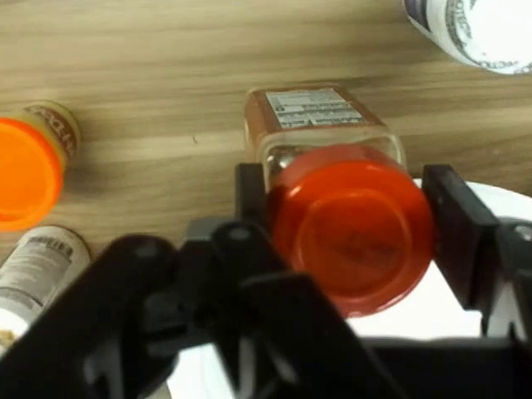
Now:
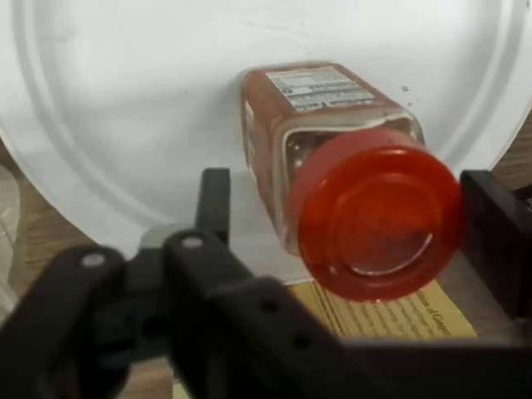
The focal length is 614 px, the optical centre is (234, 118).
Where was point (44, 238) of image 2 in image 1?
out of view
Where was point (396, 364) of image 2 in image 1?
on the gripper
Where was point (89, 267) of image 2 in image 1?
on the gripper
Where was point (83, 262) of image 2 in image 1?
on the gripper
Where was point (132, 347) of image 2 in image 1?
on the gripper
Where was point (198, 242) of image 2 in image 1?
on the gripper
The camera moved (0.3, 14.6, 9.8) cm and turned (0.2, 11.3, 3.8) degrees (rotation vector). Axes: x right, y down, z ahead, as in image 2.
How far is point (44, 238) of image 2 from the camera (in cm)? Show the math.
Match in image 1: out of view, so can't triangulate
Estimated depth ≈ 26.0 cm
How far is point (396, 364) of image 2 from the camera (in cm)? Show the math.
Match in image 1: it moves with the camera, so can't triangulate
Estimated depth ≈ 9.1 cm
